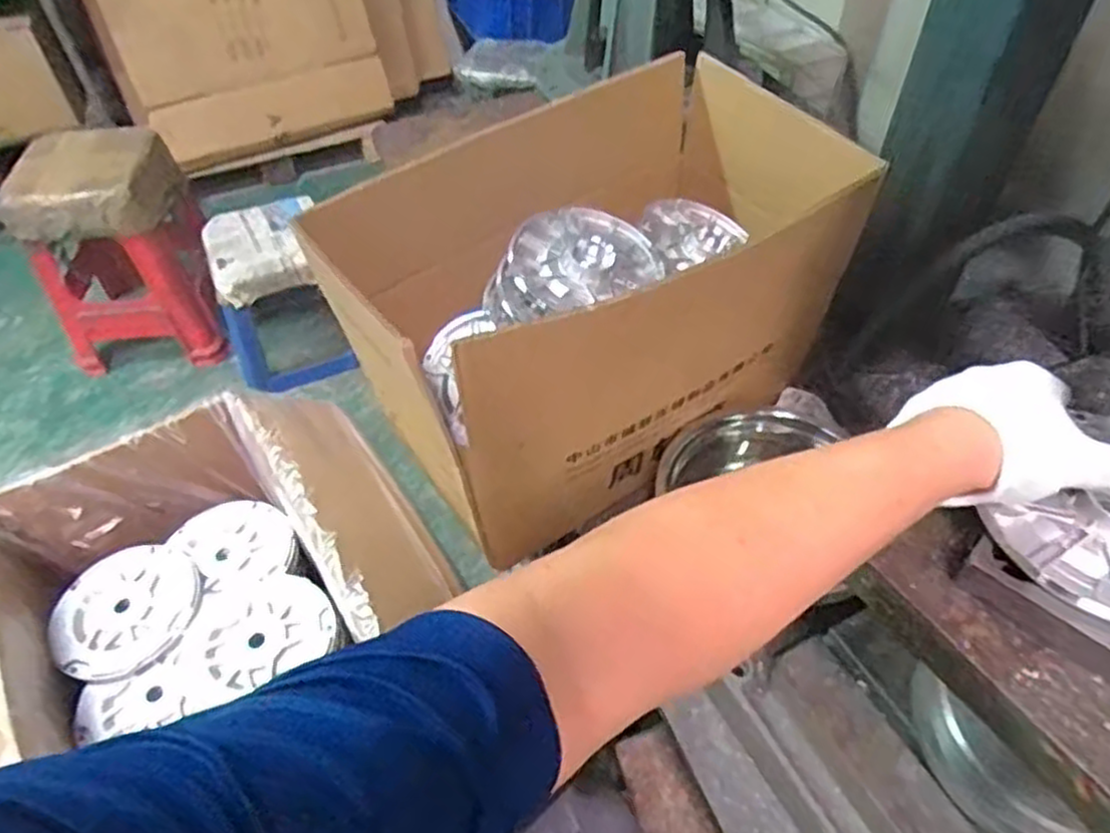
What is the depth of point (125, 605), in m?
0.74
